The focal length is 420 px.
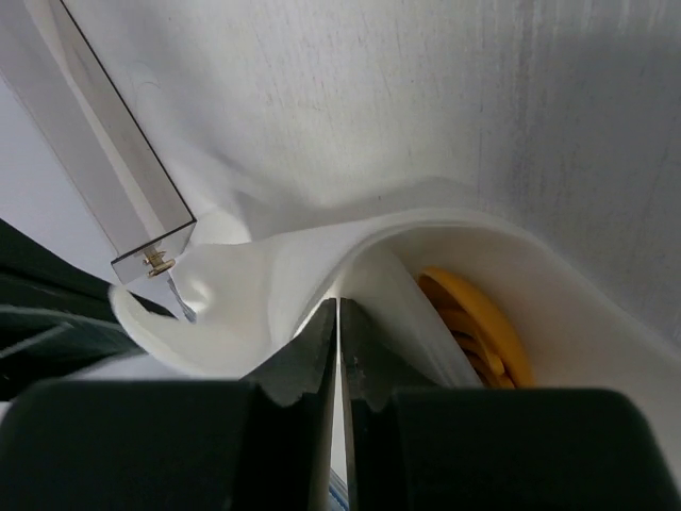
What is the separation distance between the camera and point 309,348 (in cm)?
9.6

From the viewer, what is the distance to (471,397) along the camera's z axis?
33 millimetres

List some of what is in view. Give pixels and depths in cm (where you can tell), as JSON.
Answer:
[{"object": "utensils", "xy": [476, 322], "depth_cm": 11.2}, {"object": "box", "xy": [106, 160]}, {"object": "napkin", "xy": [266, 282]}]

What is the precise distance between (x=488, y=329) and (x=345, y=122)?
0.07m

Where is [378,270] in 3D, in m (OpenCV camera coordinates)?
(0.012, 0.005, 0.137)

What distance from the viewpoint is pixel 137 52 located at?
24.5cm

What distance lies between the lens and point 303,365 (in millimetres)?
86

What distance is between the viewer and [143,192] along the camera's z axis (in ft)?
1.09

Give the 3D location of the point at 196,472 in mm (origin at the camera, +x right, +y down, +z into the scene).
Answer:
(-11, 16, 30)

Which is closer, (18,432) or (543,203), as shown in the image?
(18,432)

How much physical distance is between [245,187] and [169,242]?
0.504 ft

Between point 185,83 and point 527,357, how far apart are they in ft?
0.67

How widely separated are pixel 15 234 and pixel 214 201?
0.13 meters

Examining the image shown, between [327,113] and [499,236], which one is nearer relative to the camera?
[499,236]

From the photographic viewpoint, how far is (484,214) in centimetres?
9.7

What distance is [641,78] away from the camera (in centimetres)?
6.1

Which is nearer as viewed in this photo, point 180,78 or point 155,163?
point 180,78

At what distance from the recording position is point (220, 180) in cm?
24.2
